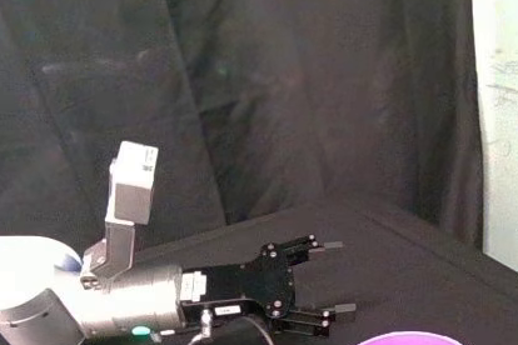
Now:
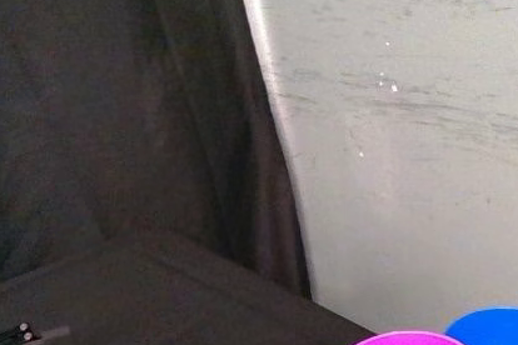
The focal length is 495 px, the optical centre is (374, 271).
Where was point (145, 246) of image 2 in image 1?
[359, 205]
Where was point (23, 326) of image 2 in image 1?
[311, 236]
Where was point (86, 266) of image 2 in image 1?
[314, 215]
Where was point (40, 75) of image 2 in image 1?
[307, 56]
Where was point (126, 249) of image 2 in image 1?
[344, 205]
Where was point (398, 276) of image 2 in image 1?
out of view
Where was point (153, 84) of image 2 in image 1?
[386, 68]
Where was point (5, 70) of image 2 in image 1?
[286, 52]
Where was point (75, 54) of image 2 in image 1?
[335, 40]
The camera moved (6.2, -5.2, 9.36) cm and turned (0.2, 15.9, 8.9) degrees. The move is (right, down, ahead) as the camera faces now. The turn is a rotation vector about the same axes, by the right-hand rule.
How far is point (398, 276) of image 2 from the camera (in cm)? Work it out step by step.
Match in image 1: out of view, so can't triangulate
Depth ~ 87.7 cm
